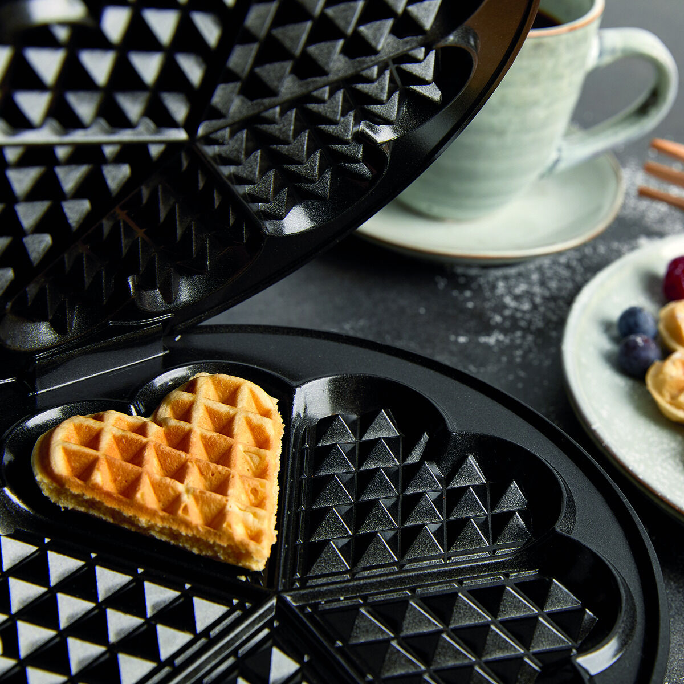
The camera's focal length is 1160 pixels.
<question>Which thing is bigger actually, the white plate near (512, 223) or the baked waffle crust? Tell me briefly.</question>
<answer>The white plate is the larger one.</answer>
<question>Longest side of the heart-shaped mold cavity near (403, 485) — how long, in m? Roughly is fine. Tell me briefly.</question>
<answer>About 0.09m, I think.</answer>
<question>Depth-wise, which is further back, the heart-shaped mold cavity near (403, 485) or the white plate near (512, 223)? Tell me briefly.</question>
<answer>That's the white plate.</answer>
<question>What length does the cup handle have, in m? Roughly is fine. Tell me briefly.</question>
<answer>About 0.08m, I think.</answer>
